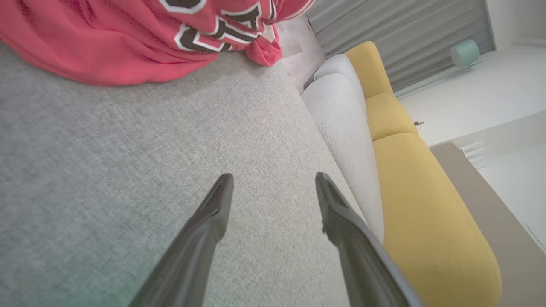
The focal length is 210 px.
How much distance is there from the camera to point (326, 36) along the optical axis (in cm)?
318.1

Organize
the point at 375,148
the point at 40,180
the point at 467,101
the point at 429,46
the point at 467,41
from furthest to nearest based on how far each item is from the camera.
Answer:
the point at 429,46, the point at 467,41, the point at 467,101, the point at 375,148, the point at 40,180

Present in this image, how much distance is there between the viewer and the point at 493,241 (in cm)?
91.1

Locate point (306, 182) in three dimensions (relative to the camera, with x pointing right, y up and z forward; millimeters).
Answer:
(42, -24, 257)

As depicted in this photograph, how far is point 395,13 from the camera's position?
9.203ft

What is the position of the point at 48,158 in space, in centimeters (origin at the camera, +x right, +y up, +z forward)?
(-9.5, 0.2, 8.4)

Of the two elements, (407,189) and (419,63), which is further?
(419,63)

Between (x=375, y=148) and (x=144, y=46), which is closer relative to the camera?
(x=144, y=46)

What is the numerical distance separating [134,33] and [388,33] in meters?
3.800

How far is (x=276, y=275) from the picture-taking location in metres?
0.167

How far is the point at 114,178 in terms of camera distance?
0.331ft

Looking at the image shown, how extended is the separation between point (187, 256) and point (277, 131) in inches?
7.35

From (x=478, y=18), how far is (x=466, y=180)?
2.856 meters

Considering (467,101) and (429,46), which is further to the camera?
(429,46)

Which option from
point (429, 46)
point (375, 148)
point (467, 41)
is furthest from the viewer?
point (429, 46)

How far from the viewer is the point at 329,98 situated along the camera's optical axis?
89.1 centimetres

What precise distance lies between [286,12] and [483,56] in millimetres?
4042

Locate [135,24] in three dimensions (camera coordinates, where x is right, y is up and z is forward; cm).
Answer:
(-7.3, 7.3, 10.7)

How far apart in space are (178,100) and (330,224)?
0.408 ft

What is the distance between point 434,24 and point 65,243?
4.036 metres

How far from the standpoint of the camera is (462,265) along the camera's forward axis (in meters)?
0.664

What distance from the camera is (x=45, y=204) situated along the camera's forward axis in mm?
80

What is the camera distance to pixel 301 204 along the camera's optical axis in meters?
0.229
